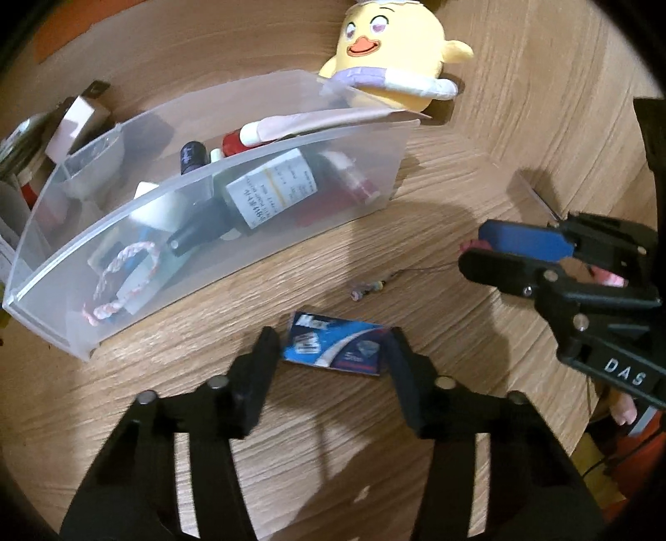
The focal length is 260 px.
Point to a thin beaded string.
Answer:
[371, 287]

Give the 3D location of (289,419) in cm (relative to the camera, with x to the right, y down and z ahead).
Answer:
(-2.0, 7.1, 10.5)

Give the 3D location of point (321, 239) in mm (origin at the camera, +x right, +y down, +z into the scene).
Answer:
(-8, -20, 168)

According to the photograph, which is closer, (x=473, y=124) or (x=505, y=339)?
(x=505, y=339)

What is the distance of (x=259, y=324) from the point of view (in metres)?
0.132

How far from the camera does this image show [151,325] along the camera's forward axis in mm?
125

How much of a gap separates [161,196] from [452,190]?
0.225 metres

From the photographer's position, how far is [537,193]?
22.9cm

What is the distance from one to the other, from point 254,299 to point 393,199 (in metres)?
0.130

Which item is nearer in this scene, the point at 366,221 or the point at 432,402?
the point at 432,402

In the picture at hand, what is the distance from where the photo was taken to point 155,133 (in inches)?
6.51

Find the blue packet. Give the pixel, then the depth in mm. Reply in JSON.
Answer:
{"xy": [333, 346], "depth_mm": 120}

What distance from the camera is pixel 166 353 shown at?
0.117 meters

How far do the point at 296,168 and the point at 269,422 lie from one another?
122mm

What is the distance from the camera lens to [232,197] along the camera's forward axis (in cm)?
10.5

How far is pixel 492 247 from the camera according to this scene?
5.07 inches

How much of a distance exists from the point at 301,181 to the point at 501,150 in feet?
0.950

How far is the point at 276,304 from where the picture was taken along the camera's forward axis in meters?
0.140

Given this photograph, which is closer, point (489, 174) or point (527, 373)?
point (527, 373)
